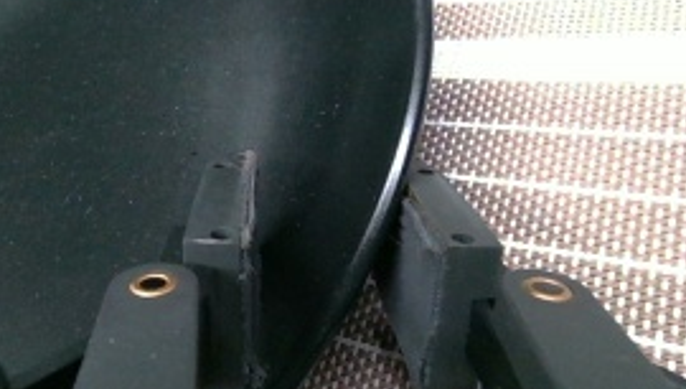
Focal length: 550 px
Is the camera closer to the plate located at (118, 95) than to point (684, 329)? No
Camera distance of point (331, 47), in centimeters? The depth is 10.5 cm.
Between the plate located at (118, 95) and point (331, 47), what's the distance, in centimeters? I'd say 7.9 cm.
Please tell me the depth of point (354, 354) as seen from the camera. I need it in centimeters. Approximately 10.6 cm.
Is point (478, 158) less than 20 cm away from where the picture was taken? Yes
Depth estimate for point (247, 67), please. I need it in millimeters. 127 mm from the camera.
